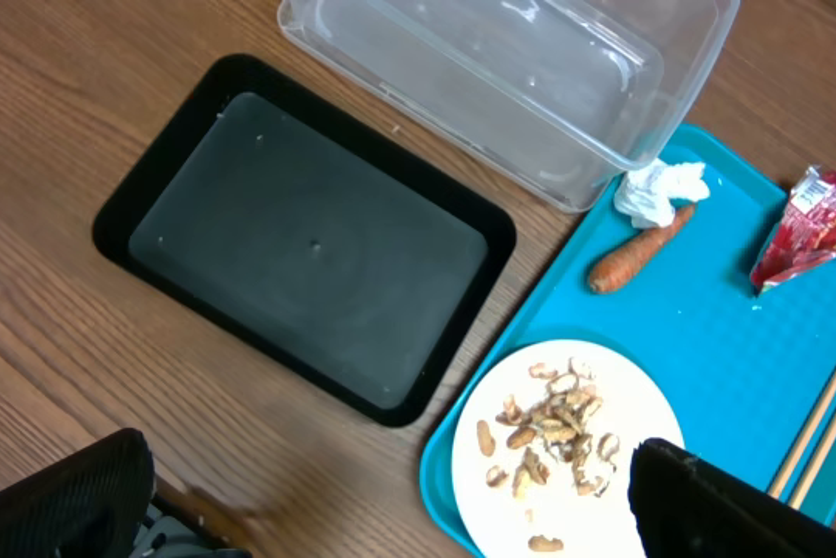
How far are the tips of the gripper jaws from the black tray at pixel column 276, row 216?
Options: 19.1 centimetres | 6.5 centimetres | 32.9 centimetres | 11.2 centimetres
32.9 centimetres

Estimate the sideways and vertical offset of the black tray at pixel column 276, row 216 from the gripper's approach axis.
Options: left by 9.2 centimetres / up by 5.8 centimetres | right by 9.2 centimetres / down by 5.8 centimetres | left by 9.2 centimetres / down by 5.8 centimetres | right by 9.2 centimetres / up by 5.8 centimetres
left by 9.2 centimetres / down by 5.8 centimetres

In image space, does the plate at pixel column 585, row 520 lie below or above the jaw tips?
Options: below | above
below

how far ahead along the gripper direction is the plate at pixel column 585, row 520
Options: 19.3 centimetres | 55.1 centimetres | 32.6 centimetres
19.3 centimetres

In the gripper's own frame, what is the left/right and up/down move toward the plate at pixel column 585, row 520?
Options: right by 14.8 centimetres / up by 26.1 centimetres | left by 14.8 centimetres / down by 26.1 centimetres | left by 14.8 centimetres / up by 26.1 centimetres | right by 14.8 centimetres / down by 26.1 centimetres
right by 14.8 centimetres / down by 26.1 centimetres

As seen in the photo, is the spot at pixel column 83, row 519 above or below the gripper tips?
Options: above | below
below

